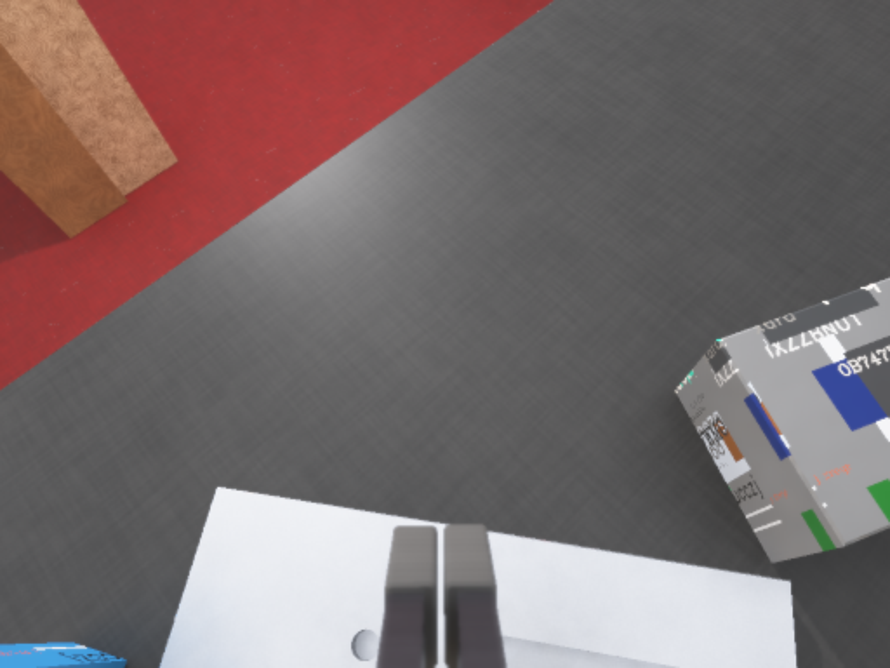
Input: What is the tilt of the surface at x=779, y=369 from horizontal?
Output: 0 degrees
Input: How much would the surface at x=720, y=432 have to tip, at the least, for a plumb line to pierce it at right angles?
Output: 90 degrees
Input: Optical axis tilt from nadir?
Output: 26 degrees
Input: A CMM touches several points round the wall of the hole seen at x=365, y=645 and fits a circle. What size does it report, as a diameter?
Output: 1 centimeter
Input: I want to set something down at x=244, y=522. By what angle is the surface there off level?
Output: 0 degrees
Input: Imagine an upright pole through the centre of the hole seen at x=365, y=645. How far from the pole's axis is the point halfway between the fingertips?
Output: 3 centimeters
